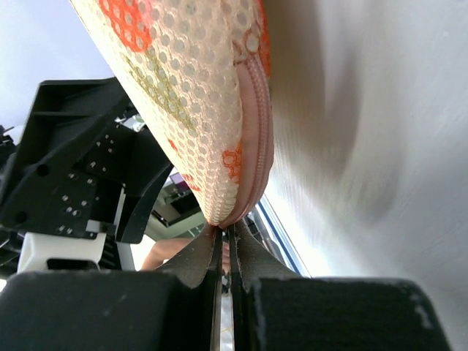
Tell me the sideways offset of the pink zipper relative to the end effector.
=> 0.4 inches to the right
How far from the camera would you say the pink zipper is?
1) 1.6 inches
2) 2.3 inches
3) 5.1 inches
4) 3.4 inches
=> 4
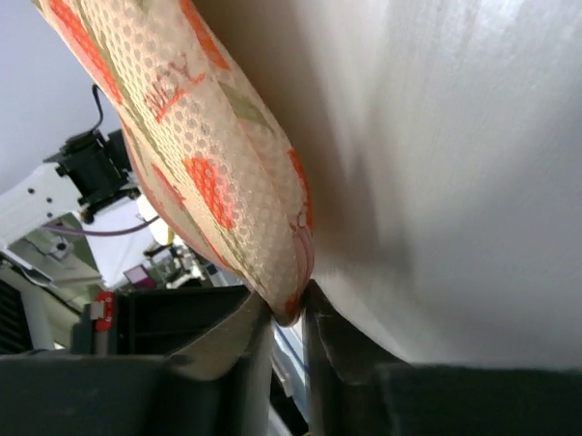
Tell me the sideways offset of the laundry bag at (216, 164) relative to the end effector.
=> 0.7 inches to the left
How far from the camera would you say the laundry bag is?
1) 2.3 inches
2) 3.9 inches
=> 2
